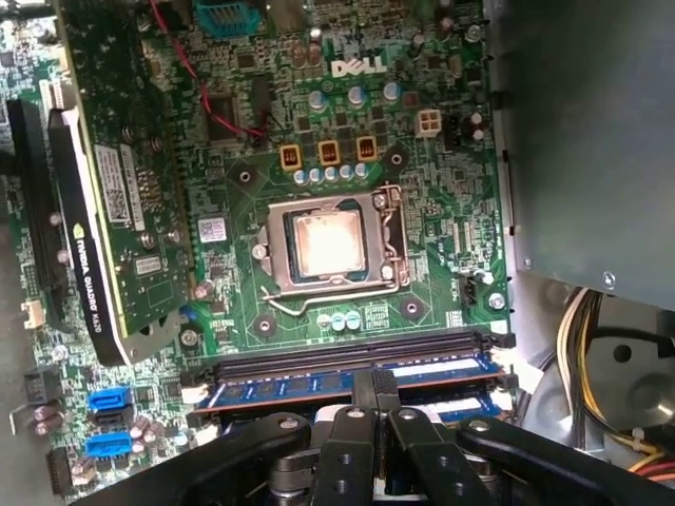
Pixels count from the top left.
Input: Is the bare CPU socket located at (329, 242) more than 0.02 meters wide, edge to edge? Answer yes or no.
Output: Yes.
Input: Estimate the distance that separates the bare CPU socket located at (329, 242) and the motherboard located at (443, 211). Use m. No need to be exact. Leave out the unit.
Output: 0.06
Input: Depth reading at the bare CPU socket located at (329, 242)? Use m. No need to be exact. Leave out the unit.
Output: 0.20
